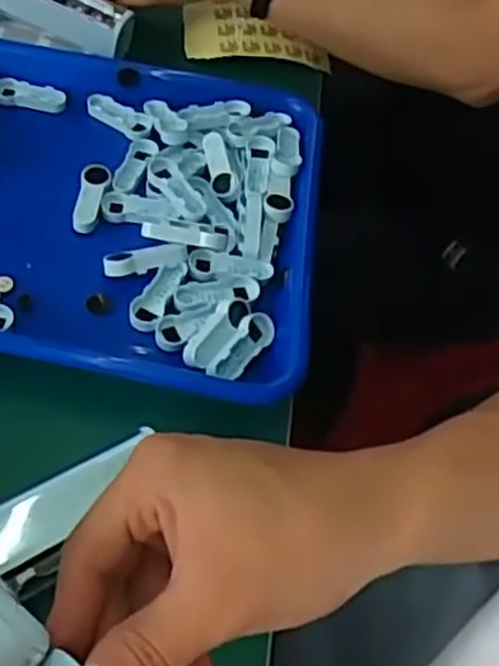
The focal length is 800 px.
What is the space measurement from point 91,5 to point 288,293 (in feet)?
0.86

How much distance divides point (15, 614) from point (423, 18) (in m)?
0.47

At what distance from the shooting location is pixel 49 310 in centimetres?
44.3

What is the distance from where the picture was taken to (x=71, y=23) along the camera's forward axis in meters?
0.54

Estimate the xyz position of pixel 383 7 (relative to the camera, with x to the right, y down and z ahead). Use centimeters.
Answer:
(9.2, -22.3, 54.2)

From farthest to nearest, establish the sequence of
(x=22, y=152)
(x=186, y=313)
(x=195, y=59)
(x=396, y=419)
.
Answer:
(x=396, y=419), (x=195, y=59), (x=22, y=152), (x=186, y=313)

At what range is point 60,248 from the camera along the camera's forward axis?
46.7 cm

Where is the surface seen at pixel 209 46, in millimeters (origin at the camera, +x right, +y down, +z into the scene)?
(-30, -217, 591)

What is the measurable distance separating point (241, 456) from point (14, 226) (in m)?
0.27

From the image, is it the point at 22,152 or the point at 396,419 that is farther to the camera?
the point at 396,419

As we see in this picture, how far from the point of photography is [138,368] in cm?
40.5

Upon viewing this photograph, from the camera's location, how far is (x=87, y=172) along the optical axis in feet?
1.60

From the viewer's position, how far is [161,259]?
1.515 feet

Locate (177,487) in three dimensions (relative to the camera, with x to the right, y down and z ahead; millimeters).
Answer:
(-22, 47, 249)

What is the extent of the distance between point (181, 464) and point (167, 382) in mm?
156

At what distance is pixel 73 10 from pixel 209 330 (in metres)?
0.26

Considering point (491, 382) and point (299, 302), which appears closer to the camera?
point (299, 302)

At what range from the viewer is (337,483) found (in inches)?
10.18

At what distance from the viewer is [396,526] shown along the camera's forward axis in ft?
0.84

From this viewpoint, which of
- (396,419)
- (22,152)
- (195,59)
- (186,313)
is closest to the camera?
(186,313)

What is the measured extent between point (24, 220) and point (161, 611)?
0.30 meters

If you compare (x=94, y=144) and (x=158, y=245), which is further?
(x=94, y=144)

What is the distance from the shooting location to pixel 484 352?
0.91 meters
